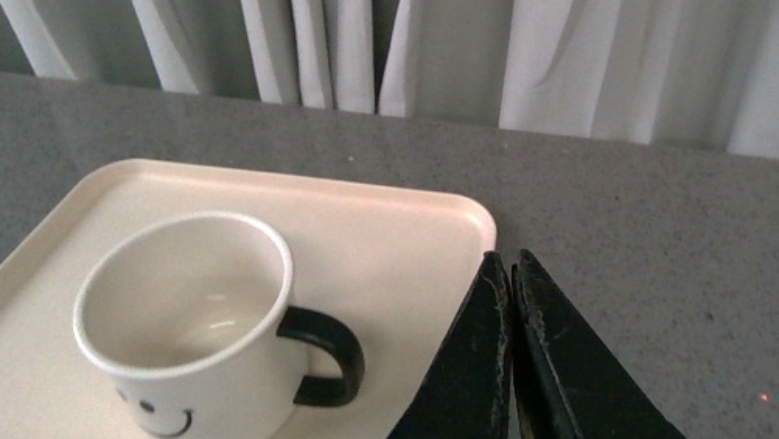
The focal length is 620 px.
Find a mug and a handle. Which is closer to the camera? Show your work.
Mug: pixel (187, 316), depth ≈ 35.5 cm
Handle: pixel (300, 324), depth ≈ 27.7 cm
Compare the depths: 27.7 < 35.5
Closer: handle
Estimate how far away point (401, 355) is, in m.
0.353
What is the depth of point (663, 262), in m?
0.412
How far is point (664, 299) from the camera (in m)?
0.386
